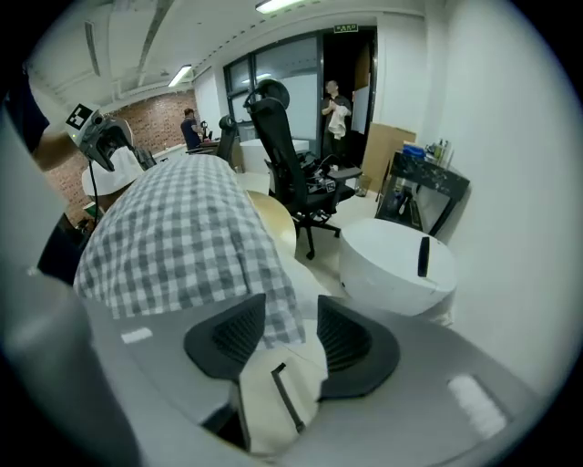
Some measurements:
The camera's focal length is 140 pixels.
In terms of distance from the camera, does the surface at column 378, row 181 exceed the surface at column 250, row 105?
A: Yes
B: No
A
What's farther from the viewpoint: the surface at column 368, row 279 or the surface at column 326, row 305?
A: the surface at column 326, row 305
B: the surface at column 368, row 279
B
The surface at column 363, row 307 vs the surface at column 245, row 105: is the first one farther from the camera?
A: No
B: Yes
A
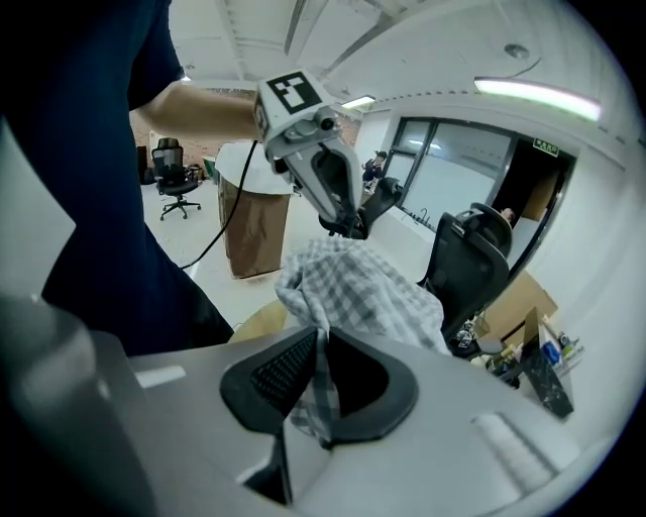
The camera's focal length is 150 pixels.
In terms of distance from the camera, does the surface at column 428, row 159 exceed the surface at column 248, row 181?
A: No
B: Yes
B
What's farther from the viewpoint: the surface at column 266, row 286 or the surface at column 427, row 212?
A: the surface at column 427, row 212
B: the surface at column 266, row 286
A
The surface at column 386, row 130 vs the surface at column 432, row 273: is the first one farther from the camera?
A: Yes
B: No
A
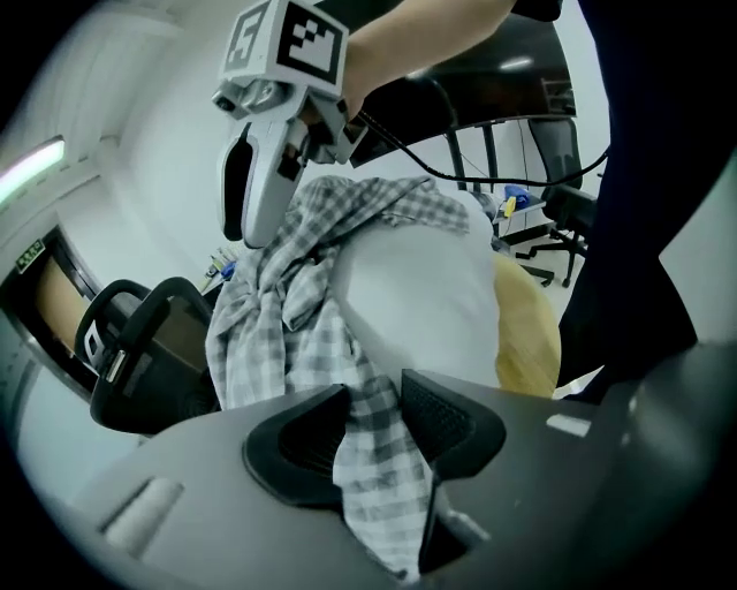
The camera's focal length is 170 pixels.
In terms of distance from the camera, does the surface at column 267, row 214 exceed the surface at column 365, row 161?
A: No
B: Yes
A
What's farther from the viewpoint: the surface at column 289, row 149 or the surface at column 409, row 174?
A: the surface at column 289, row 149
B: the surface at column 409, row 174
B
The surface at column 403, row 143 vs the surface at column 279, row 199: is the first one farther from the camera?
A: No
B: Yes
B
